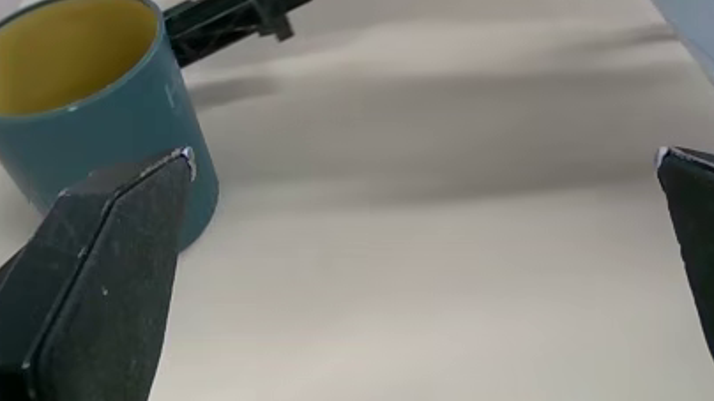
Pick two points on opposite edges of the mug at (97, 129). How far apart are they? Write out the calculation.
Physical size ≈ 8.0 cm
Opposite edges: (0, 163), (190, 97)
Apparent size = √((190 − 0)² + (163 − 97)²) = 201 px
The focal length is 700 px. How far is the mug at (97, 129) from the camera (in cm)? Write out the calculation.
Distance = focal length × physical size ÷ apparent size = 700 × 8.0 ÷ 201 = 27.9 cm
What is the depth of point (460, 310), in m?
0.275
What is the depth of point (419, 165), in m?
0.332
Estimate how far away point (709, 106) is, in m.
0.338
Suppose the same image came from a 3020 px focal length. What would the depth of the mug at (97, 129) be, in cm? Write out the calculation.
Distance = focal length × physical size ÷ apparent size = 3020 × 8.0 ÷ 201 = 120.2 cm
